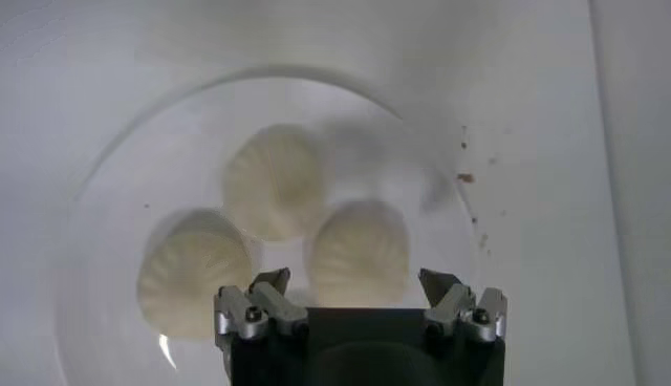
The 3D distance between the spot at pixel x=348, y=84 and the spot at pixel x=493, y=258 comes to 19.5 cm.
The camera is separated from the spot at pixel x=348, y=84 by 29.1 cm.
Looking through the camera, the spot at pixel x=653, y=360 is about 30.8 cm away.
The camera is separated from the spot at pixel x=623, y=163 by 31.5 cm.
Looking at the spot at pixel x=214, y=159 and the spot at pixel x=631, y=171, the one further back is the spot at pixel x=631, y=171.
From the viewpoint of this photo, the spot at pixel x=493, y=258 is 29.6 cm away.
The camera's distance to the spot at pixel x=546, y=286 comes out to 30.6 cm.
